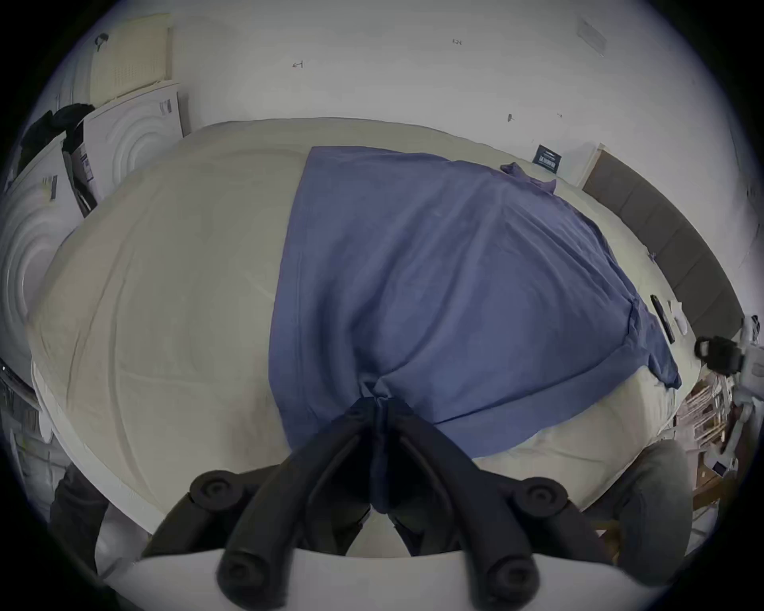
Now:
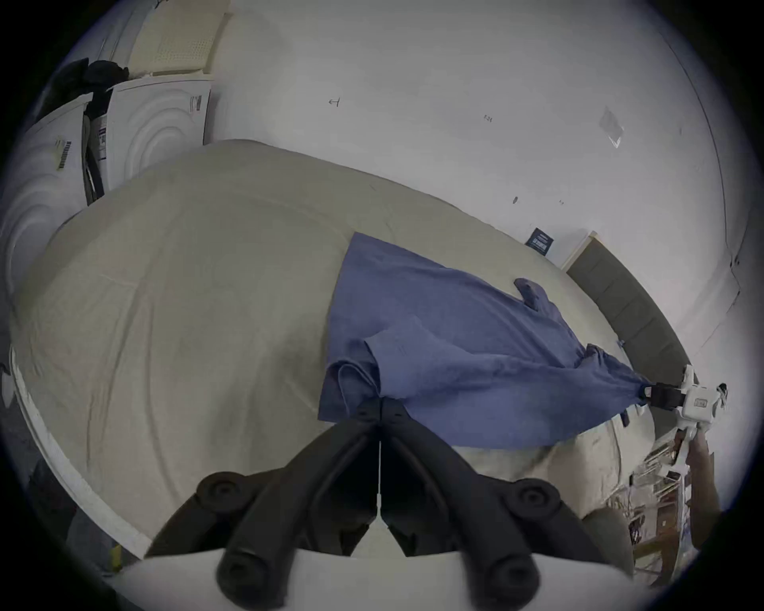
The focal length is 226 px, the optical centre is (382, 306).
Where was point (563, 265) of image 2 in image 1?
[577, 182]
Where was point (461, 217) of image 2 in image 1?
[451, 138]
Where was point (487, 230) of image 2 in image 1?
[483, 148]
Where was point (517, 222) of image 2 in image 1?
[518, 141]
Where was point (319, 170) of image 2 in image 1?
[293, 123]
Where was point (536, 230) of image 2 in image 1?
[540, 148]
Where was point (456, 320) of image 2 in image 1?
[434, 196]
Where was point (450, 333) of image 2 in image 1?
[426, 205]
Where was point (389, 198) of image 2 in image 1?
[366, 129]
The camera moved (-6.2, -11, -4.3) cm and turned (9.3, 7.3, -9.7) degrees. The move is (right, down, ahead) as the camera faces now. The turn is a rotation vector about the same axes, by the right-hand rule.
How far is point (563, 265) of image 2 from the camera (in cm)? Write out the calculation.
In image 1: (577, 182)
Lens distortion: too large to triangulate
Depth: about 116.1 cm
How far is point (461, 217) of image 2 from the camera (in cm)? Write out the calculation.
In image 1: (451, 138)
Lens distortion: too large to triangulate
Depth: about 85.9 cm
